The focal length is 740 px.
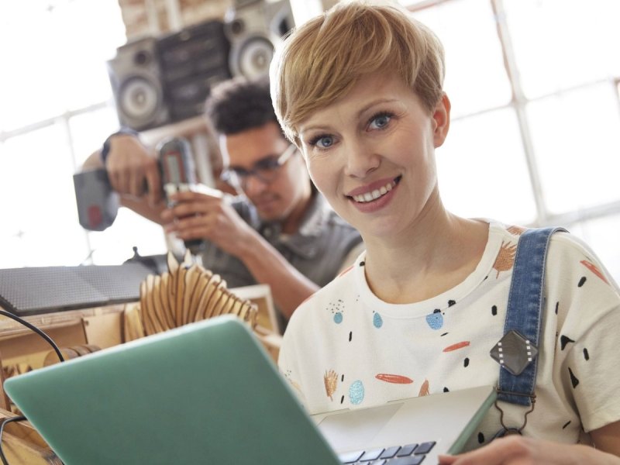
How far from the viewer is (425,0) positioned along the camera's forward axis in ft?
11.6

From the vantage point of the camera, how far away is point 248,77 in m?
3.06

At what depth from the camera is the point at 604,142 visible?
3205 mm

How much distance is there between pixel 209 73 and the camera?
129 inches

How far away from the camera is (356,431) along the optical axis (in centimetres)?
71

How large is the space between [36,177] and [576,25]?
2.90 m

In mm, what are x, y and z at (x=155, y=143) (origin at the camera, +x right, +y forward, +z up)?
(-722, 3477, 414)

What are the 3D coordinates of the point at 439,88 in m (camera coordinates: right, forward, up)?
(0.15, 0.89, 0.17)

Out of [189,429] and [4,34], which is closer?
[189,429]

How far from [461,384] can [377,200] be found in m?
0.22

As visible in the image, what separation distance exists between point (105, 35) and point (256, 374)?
12.9 feet

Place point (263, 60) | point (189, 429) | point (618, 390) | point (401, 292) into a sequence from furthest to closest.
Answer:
point (263, 60) → point (401, 292) → point (618, 390) → point (189, 429)

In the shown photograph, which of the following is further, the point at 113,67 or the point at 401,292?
the point at 113,67

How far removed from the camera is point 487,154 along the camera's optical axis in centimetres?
340

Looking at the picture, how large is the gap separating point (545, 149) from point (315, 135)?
2.69 metres

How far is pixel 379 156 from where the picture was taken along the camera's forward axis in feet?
2.70

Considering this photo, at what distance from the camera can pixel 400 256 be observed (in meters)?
0.89

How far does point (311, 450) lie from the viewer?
52cm

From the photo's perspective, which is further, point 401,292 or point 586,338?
point 401,292

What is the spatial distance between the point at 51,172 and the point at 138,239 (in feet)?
2.33

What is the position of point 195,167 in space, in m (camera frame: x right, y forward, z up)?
(-0.56, 3.64, 0.32)

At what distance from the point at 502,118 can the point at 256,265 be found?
6.38 ft

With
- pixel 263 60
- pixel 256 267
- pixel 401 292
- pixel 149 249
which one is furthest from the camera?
pixel 149 249
